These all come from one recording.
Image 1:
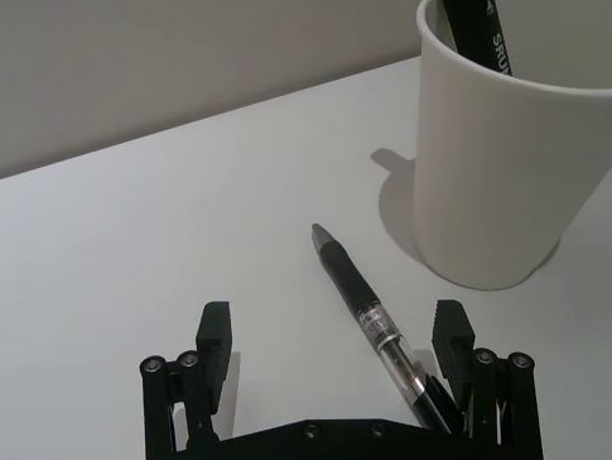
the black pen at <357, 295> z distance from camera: 22 cm.
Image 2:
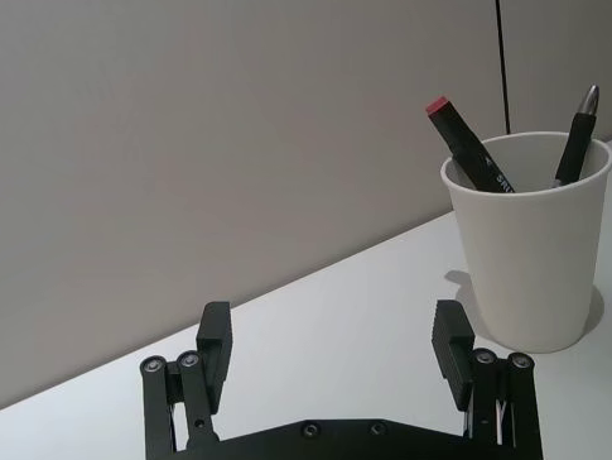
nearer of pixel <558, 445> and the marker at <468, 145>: Pixel <558, 445>.
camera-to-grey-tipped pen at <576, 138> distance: 26 cm.
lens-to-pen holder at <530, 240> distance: 25 cm.
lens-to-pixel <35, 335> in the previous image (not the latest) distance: 22 cm.
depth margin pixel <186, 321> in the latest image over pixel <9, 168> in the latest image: 9 cm.
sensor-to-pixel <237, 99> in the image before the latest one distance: 33 cm.
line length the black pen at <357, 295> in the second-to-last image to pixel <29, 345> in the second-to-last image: 14 cm.
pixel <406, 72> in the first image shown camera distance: 35 cm.
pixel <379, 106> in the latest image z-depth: 41 cm.
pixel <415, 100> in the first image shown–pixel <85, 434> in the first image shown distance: 27 cm.
